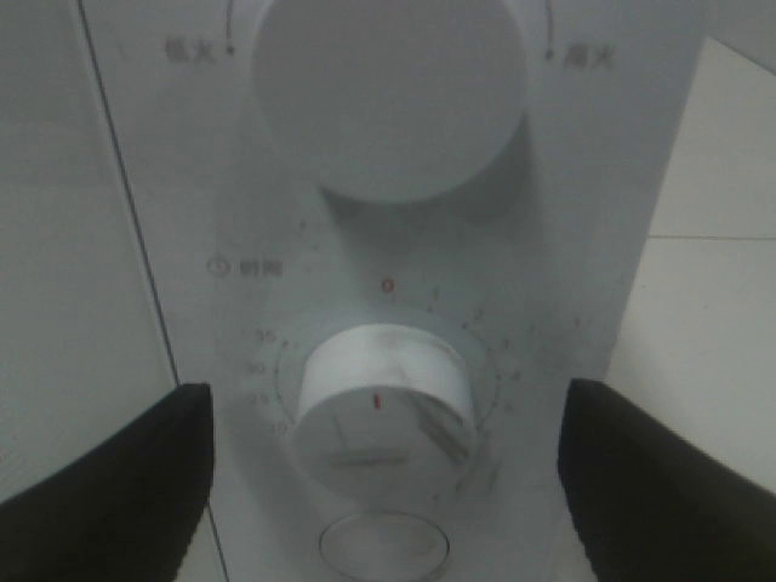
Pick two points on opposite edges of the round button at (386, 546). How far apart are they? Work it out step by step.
Real size ≈ 3.5 cm
Edges: (319, 546), (448, 546)
Apparent size = 448 - 319 = 129 px
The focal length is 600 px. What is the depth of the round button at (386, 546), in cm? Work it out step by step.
Depth = focal length · real size / apparent size = 600 · 3.5 / 129 = 16.3 cm
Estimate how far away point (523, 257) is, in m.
0.114
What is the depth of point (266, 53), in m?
0.078
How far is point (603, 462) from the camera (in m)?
0.102
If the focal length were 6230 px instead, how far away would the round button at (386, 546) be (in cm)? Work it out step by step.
Depth = focal length · real size / apparent size = 6230 · 3.5 / 129 = 169.0 cm
